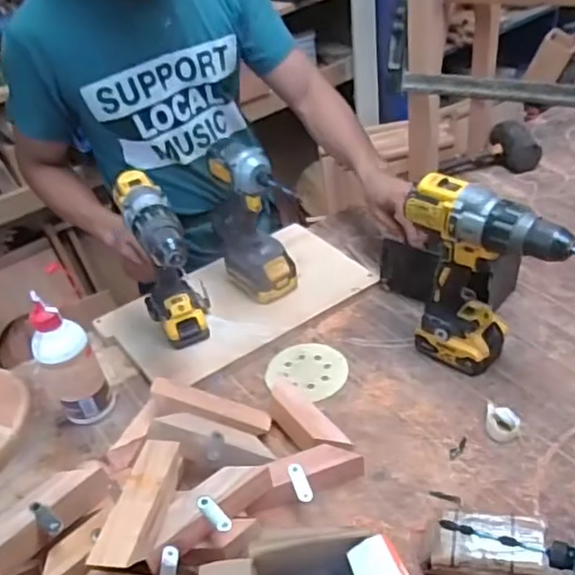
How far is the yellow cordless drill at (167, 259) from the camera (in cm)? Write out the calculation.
Edge pixels: (129, 170), (193, 345)
Actual span ≈ 27.0 cm
Span in the image = √((193 − 129)² + (345 − 170)²) = 186 px
Focal length ≈ 620 px
Depth = focal length × actual span / span in the image = 620 × 27.0 / 186 = 90.0 cm
